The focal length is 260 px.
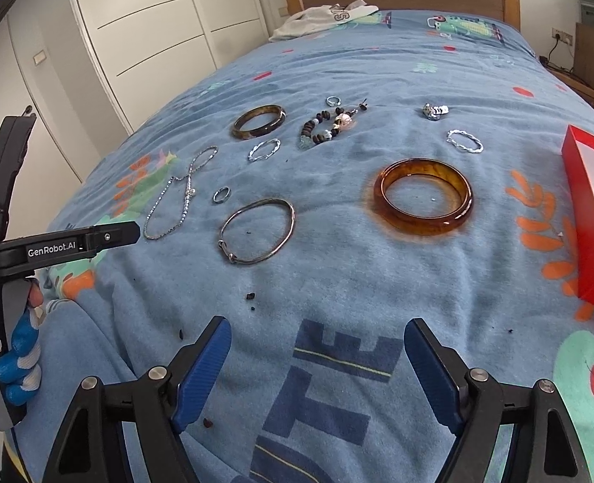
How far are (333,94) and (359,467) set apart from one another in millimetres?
405

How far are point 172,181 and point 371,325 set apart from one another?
293 mm

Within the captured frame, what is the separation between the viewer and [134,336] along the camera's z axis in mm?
172

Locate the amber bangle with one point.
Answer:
(420, 223)

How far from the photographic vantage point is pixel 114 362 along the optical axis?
0.168 meters

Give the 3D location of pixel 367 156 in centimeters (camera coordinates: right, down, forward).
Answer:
(6.2, -7.6, 22.0)

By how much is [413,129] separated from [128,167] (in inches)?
18.99

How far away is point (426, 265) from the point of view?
0.145m

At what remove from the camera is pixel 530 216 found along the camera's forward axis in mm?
138

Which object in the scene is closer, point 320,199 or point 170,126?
point 320,199

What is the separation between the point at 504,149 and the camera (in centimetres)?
18.9

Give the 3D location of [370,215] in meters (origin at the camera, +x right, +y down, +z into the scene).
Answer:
(0.051, -0.018, 0.179)

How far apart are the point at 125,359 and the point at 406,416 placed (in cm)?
21.0

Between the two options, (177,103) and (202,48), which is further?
(202,48)

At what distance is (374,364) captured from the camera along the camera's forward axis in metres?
0.122

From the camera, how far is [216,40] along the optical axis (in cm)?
122.7

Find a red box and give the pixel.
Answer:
[587,215]

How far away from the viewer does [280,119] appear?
1.027 feet

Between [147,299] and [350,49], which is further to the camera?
[350,49]
